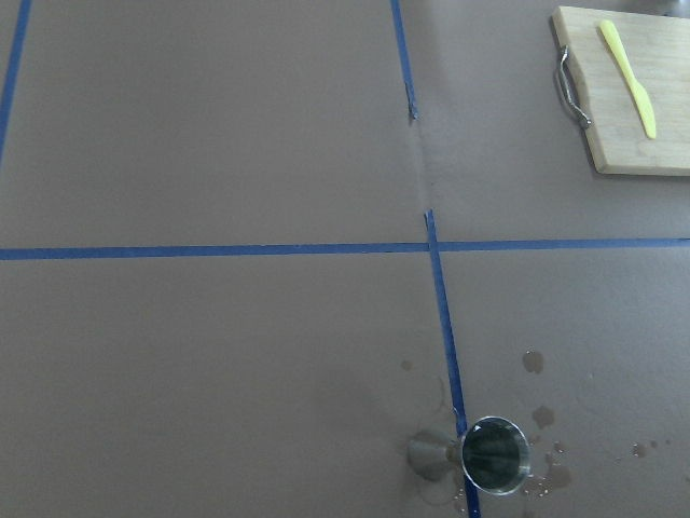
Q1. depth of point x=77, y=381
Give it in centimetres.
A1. Somewhere near 39.4 centimetres.

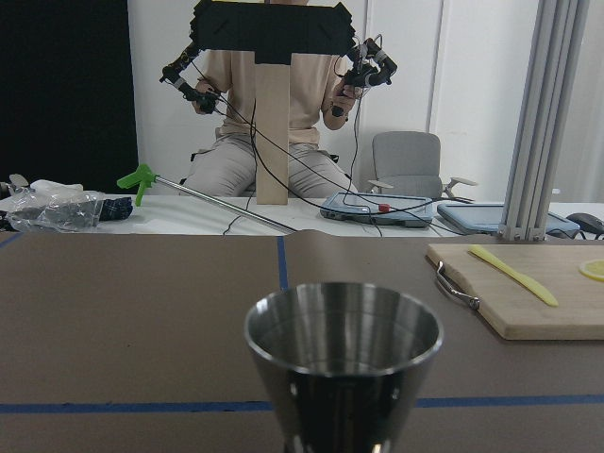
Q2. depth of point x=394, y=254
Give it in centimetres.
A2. Somewhere near 64.5 centimetres.

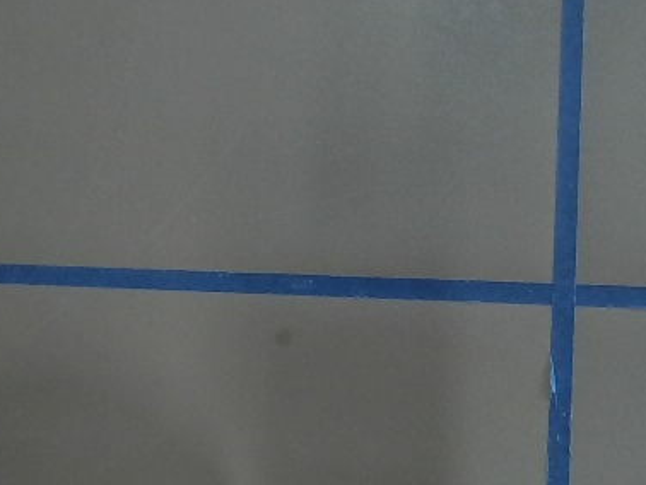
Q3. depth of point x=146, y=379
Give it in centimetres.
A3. Somewhere near 38.9 centimetres.

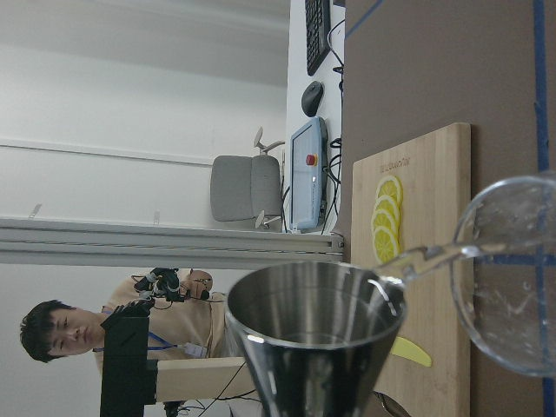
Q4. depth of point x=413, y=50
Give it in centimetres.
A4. Somewhere near 53.2 centimetres.

